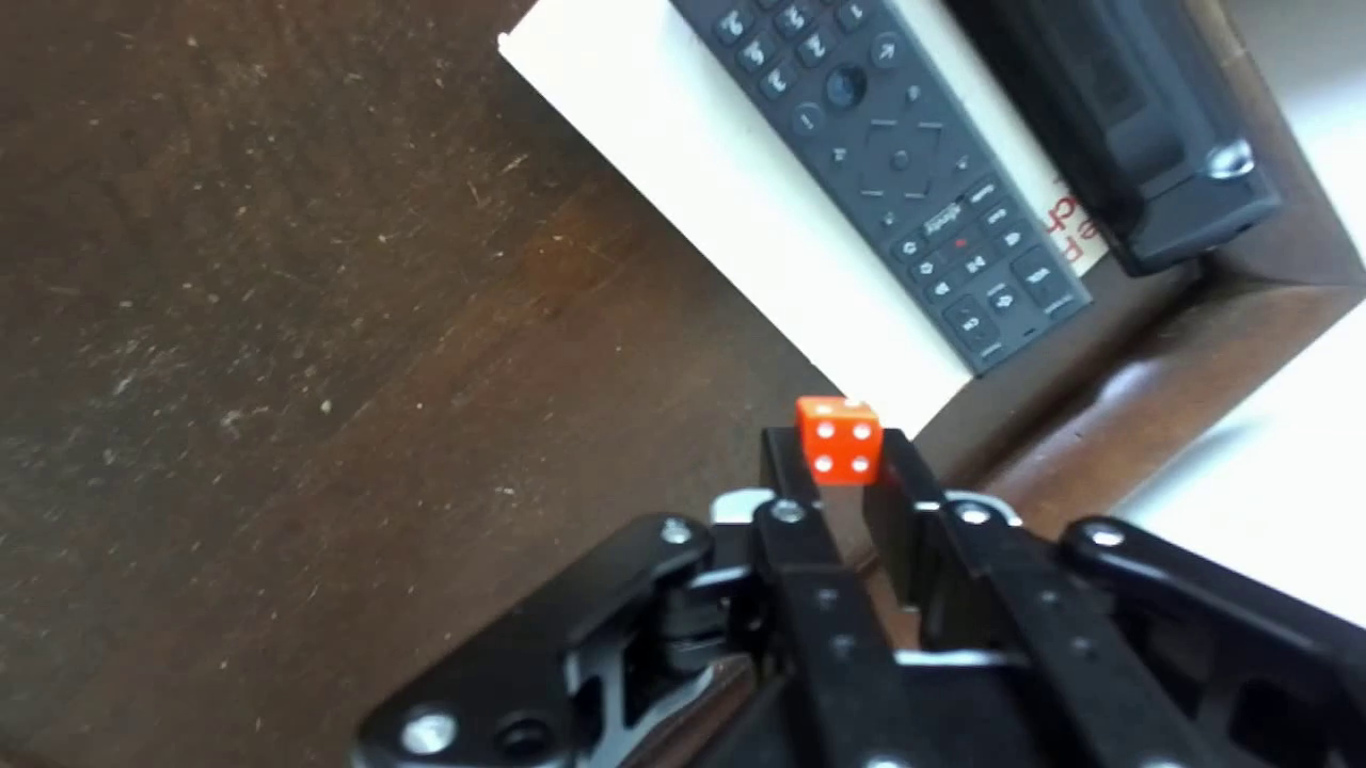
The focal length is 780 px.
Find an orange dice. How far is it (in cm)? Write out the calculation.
Pixel: (842, 448)
Edge pixels: (839, 396), (839, 486)
Size in pixels = 486 − 396 = 90 px
True size ≈ 1.9 cm
Depth = focal length × true size ÷ size in pixels = 780 × 1.9 ÷ 90 = 16.5 cm
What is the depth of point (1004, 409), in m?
0.293
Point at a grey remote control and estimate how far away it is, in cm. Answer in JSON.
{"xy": [907, 160], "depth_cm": 22.8}
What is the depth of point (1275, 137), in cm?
23.2
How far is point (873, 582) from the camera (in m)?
0.297
